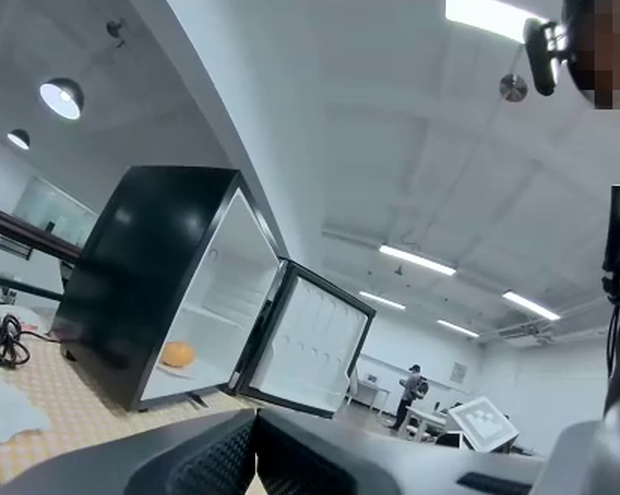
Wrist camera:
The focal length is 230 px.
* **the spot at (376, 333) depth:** 529.2 centimetres
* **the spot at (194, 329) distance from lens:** 60.2 centimetres
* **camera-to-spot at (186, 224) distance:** 31.7 centimetres
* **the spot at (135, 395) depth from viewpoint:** 21.2 centimetres
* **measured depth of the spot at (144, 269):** 29.6 centimetres
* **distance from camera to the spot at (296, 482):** 5.8 centimetres
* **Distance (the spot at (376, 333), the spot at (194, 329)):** 540.1 centimetres
